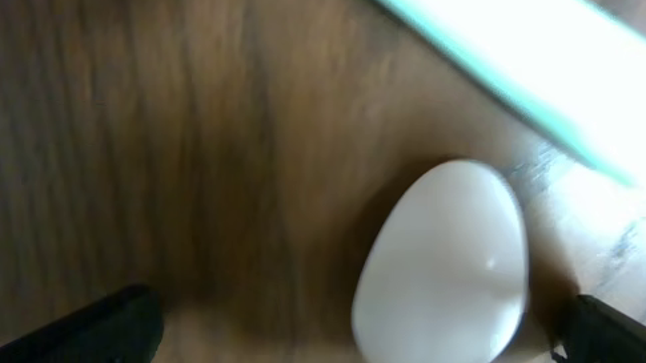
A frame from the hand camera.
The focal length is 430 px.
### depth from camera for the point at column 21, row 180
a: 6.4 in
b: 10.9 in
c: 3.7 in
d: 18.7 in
c: 3.7 in

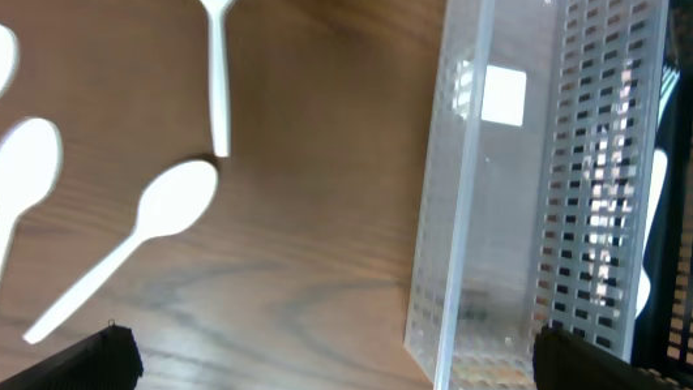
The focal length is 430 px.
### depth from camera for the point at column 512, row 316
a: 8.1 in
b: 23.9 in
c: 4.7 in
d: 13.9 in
d: 13.9 in

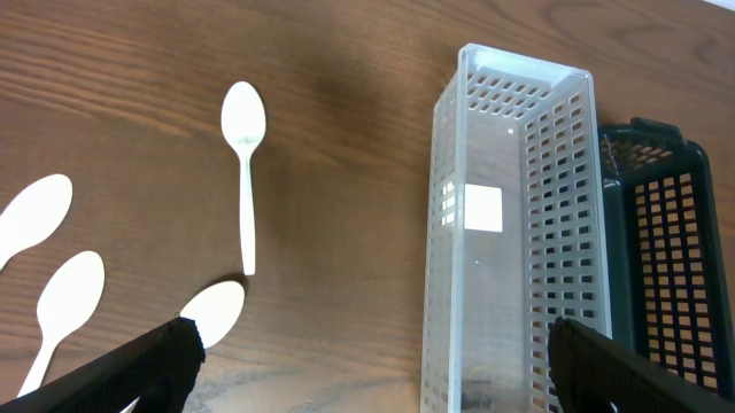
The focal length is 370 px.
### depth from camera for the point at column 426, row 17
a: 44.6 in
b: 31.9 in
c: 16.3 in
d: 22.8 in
c: 16.3 in

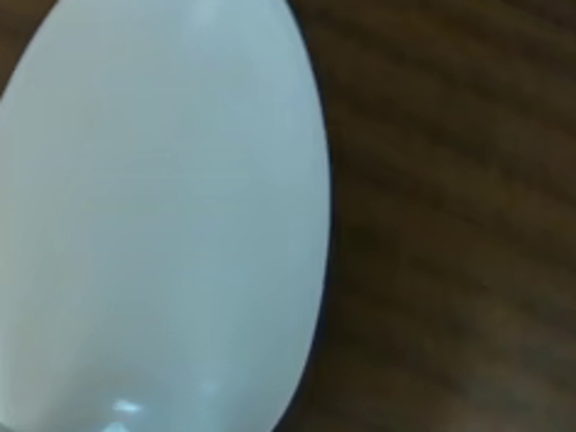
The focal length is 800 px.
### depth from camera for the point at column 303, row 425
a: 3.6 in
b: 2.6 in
a: 3.6 in

